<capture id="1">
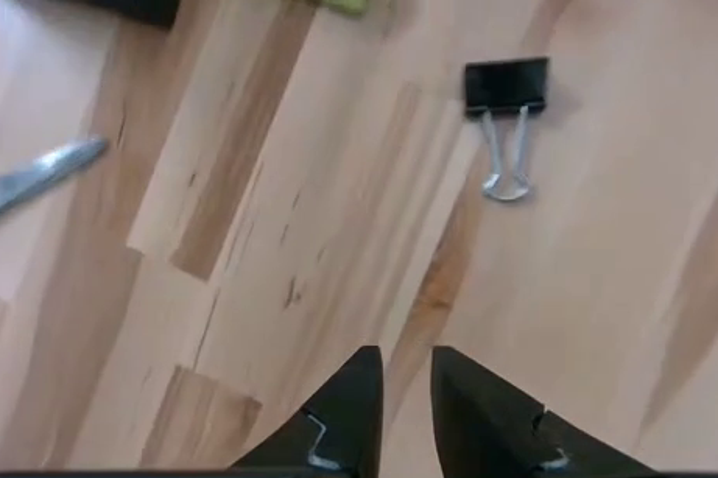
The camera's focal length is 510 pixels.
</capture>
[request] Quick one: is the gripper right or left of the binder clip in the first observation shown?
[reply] left
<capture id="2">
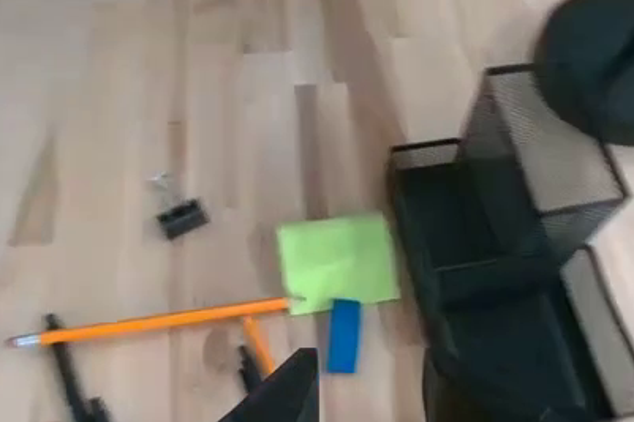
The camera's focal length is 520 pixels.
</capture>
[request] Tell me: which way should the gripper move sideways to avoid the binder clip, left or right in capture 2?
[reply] right
